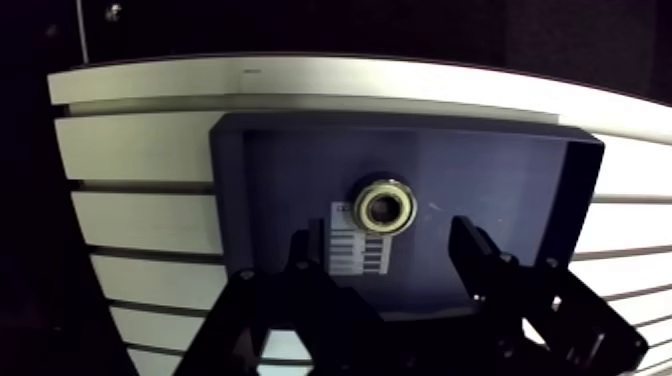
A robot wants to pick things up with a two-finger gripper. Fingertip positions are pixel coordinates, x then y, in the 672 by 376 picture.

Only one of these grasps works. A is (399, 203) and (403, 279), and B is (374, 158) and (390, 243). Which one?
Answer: B

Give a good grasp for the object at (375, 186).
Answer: [[333, 219], [430, 188]]

